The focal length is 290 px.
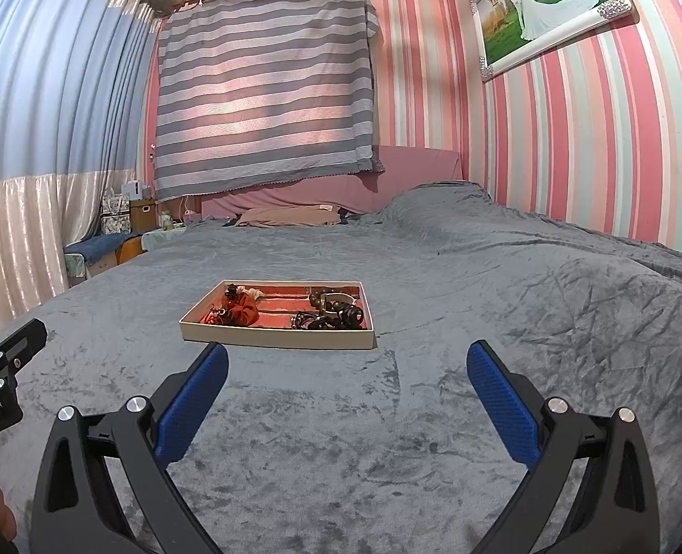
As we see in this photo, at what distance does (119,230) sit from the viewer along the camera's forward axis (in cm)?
176.2

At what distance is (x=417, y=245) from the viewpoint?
44.77 inches

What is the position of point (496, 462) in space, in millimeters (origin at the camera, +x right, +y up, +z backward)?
(158, -193, -221)

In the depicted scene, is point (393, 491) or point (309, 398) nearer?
point (393, 491)

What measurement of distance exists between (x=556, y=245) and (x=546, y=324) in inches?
11.35

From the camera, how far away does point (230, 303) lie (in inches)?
20.41

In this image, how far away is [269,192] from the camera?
1985 millimetres

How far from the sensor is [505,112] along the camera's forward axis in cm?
135.5

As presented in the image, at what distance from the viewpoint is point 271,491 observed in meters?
0.206

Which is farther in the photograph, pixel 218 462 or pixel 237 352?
pixel 237 352

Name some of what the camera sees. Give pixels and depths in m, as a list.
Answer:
- tangled dark beads (340,316): 0.511 m
- soft blanket (487,308): 0.520 m
- jewelry tray (269,337): 0.445 m

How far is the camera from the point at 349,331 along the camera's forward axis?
44.7cm

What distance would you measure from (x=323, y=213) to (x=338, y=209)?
6.37 inches

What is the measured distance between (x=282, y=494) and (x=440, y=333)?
367 mm

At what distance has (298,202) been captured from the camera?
201.2cm

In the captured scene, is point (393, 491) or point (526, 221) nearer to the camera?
point (393, 491)

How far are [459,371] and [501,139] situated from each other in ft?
5.549

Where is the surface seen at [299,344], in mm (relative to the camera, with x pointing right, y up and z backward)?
(-66, -107, -450)
